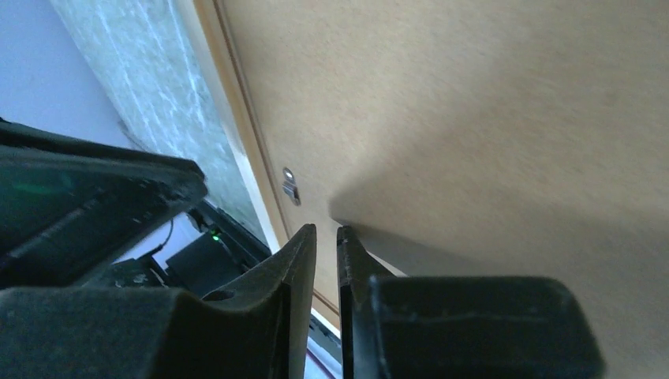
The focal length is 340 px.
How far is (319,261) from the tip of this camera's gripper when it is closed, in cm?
4.9

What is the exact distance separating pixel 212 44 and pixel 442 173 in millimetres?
98

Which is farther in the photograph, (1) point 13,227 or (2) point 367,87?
(1) point 13,227

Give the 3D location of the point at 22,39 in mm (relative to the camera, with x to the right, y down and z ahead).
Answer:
(-365, -171, 389)

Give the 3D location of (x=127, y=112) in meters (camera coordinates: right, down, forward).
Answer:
(-0.270, -0.095, 0.429)

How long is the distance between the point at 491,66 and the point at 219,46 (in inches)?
4.09

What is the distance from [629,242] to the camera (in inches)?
2.66

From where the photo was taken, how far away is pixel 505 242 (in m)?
0.090

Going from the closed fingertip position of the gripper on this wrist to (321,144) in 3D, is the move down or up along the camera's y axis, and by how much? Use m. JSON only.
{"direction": "up", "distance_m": 0.035}

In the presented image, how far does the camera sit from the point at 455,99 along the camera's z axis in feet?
0.255

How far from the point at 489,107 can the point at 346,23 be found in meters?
0.042

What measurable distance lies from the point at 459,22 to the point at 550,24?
0.016m

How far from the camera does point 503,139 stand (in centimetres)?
7.5

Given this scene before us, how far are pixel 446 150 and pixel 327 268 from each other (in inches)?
4.74

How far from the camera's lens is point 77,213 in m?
0.133

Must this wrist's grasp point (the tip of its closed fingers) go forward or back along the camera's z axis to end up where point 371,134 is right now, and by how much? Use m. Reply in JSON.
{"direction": "back", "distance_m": 0.045}

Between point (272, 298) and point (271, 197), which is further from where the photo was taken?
point (271, 197)

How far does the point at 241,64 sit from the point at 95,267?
0.326ft

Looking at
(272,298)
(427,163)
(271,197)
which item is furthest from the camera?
(271,197)

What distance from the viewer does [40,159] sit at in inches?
4.77

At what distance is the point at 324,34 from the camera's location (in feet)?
0.312

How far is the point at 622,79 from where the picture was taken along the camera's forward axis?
0.181 ft

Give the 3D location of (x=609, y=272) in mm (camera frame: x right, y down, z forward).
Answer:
(59, 18, 74)

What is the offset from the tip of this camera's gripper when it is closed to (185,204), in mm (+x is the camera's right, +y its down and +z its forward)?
(-64, -11, 3)

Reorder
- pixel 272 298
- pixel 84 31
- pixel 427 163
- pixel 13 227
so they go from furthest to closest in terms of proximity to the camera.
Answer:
1. pixel 84 31
2. pixel 13 227
3. pixel 427 163
4. pixel 272 298

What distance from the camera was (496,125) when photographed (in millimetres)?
74
